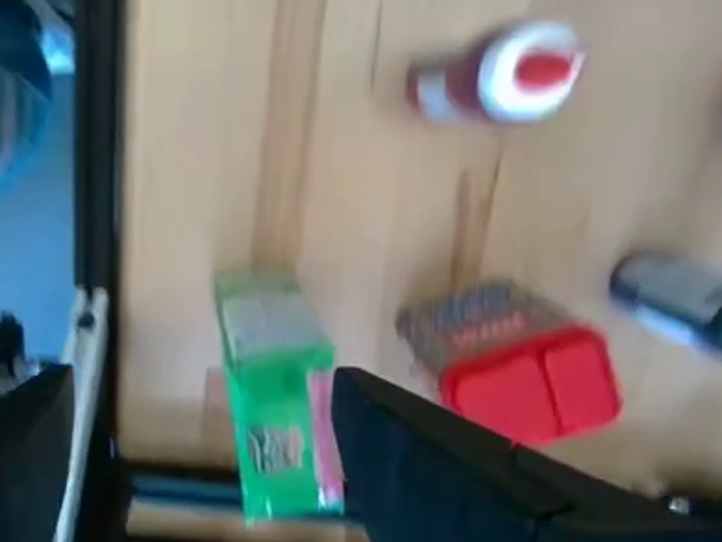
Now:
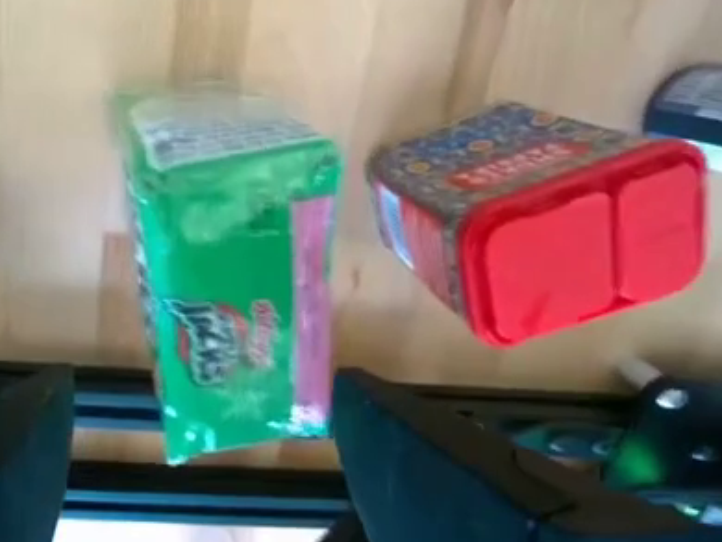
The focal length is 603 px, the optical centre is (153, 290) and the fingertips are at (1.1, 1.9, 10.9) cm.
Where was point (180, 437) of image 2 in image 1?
[252, 505]
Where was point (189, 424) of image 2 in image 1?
[256, 496]
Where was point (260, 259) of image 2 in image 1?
[291, 406]
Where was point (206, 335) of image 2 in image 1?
[263, 445]
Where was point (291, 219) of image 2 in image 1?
[308, 384]
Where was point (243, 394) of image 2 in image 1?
[287, 480]
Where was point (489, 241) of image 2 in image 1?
[458, 389]
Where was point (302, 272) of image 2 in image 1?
[316, 413]
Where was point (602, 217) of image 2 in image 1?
[537, 374]
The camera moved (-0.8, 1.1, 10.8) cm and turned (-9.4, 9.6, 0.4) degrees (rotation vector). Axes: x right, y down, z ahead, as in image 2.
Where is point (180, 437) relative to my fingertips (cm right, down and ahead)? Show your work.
Same point in image 1: (252, 505)
Lens distortion: too large to triangulate
Depth by eye ≈ 13.7 cm
Right of the camera = (x - centre x) * depth / focal length = (180 - 153) * 13.7 / 603 = 0.6 cm
Down from the camera = (y - centre y) * depth / focal length = (437 - 290) * 13.7 / 603 = 3.3 cm
From the fingertips = (right, down, depth) - fingertips = (0.6, 3.3, 13.7) - (1.1, 1.9, 10.9) = (-0.5, 1.4, 2.8) cm
If I closed now, would that point be between the fingertips? no
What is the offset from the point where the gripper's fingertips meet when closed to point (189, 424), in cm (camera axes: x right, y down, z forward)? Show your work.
Same point in image 1: (256, 496)
Lens distortion: small
With the camera's turn undone = (256, 496) rotated by (9.4, -9.6, -0.4) degrees = (153, 388)
Disparity in x = 153 - 189 = -36 px
Pixels from centre = 153 - 153 = 0 px
Depth = (focal length * move right - pixels from centre * move ahead) / disparity = (603 * (-0.8) - 0 * 10.8) / (-36) = (-482.4 - 0) / (-36) = -482.4 / (-36) = 13.4 cm
Right of the camera = (x - centre x) * depth / focal length = (189 - 153) * 13.4 / 603 = 0.8 cm
Down from the camera = (y - centre y) * depth / focal length = (424 - 290) * 13.4 / 603 = 3.0 cm
From the fingertips = (right, down, depth) - fingertips = (0.8, 3.0, 13.4) - (1.1, 1.9, 10.9) = (-0.3, 1.1, 2.5) cm
If I closed now, would that point be between the fingertips? no
